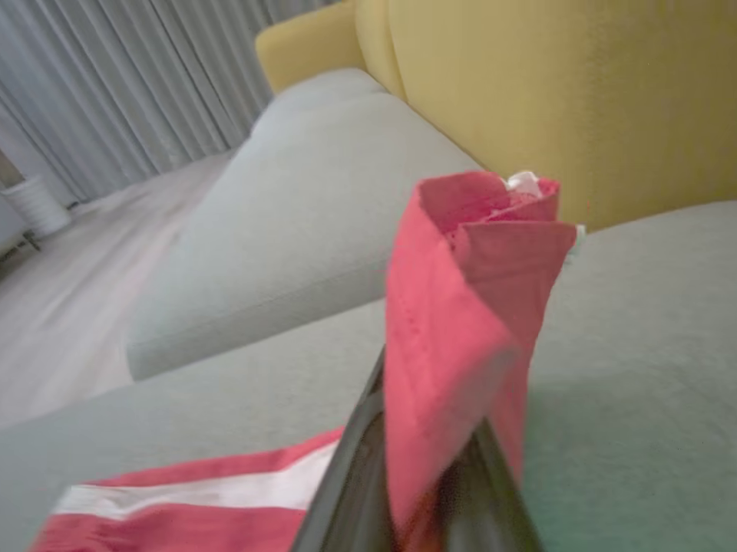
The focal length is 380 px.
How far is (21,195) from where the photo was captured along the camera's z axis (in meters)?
2.65

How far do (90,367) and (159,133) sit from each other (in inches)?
105.19

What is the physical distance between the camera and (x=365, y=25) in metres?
1.76

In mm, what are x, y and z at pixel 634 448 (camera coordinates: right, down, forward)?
(118, 77, 148)

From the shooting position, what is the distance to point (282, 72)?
242.6 cm

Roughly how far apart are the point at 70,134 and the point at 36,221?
889 millimetres

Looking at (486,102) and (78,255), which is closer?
(486,102)

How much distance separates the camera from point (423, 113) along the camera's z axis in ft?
3.49

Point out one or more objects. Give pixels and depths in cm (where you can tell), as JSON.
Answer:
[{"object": "cushion", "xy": [692, 346], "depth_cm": 18.0}, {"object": "shorts", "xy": [454, 307]}]

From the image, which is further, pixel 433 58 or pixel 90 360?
pixel 90 360

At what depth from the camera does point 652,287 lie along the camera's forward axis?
0.747ft

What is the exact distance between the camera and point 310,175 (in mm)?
700

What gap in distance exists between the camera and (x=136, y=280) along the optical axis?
1.63 m

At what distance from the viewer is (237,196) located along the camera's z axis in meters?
0.74

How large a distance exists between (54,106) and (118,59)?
0.62 meters

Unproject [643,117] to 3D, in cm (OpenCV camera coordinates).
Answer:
(25.9, -15.1, 33.7)

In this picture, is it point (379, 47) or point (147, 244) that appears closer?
point (379, 47)

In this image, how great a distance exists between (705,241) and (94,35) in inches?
150.59
